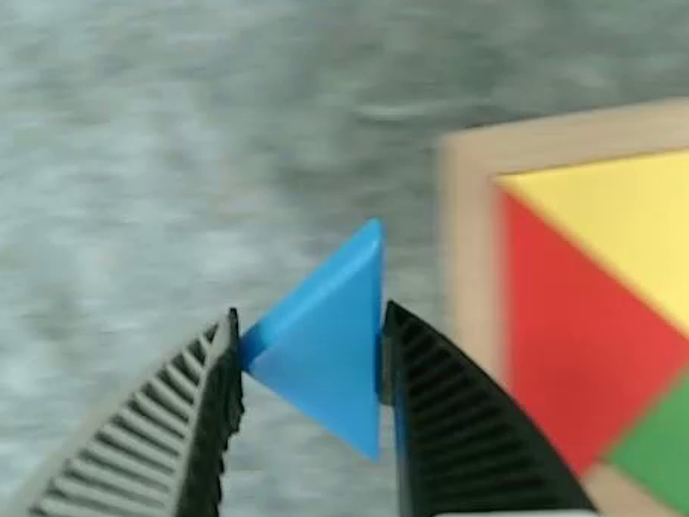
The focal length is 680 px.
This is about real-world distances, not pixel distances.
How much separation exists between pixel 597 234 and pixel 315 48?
7.2 centimetres

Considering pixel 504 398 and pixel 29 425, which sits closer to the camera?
pixel 504 398

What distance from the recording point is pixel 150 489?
84 mm

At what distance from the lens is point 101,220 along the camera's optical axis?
0.15 metres

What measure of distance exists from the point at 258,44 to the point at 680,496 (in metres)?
0.15

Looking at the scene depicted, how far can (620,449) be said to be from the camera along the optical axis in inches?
6.85

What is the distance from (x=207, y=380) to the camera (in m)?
0.10

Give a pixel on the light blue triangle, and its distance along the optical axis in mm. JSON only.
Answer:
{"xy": [327, 354], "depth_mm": 115}

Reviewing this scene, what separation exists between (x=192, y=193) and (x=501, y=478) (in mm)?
93

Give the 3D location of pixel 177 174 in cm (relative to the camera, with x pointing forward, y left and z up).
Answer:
(14.9, 3.7, 1.9)

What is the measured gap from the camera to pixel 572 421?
0.17 meters

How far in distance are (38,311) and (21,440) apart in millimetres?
36

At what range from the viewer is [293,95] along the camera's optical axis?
0.15 metres

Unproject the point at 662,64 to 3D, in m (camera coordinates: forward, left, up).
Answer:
(0.146, -0.066, 0.041)

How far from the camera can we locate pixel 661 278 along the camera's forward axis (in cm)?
15.6

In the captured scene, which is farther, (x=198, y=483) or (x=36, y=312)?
(x=36, y=312)

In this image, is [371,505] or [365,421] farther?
[371,505]

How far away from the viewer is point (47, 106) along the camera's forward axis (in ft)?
0.47
